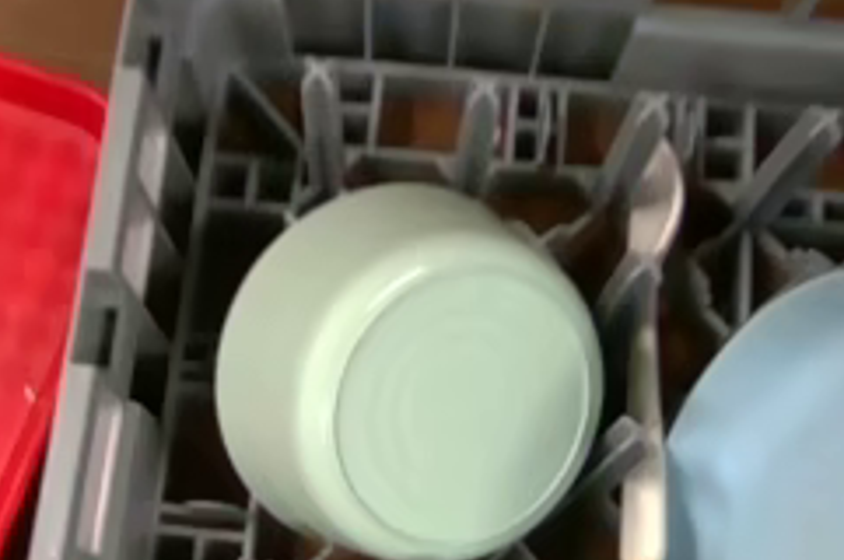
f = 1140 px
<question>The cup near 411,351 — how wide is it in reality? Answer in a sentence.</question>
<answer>It's about 4.4 in across.</answer>
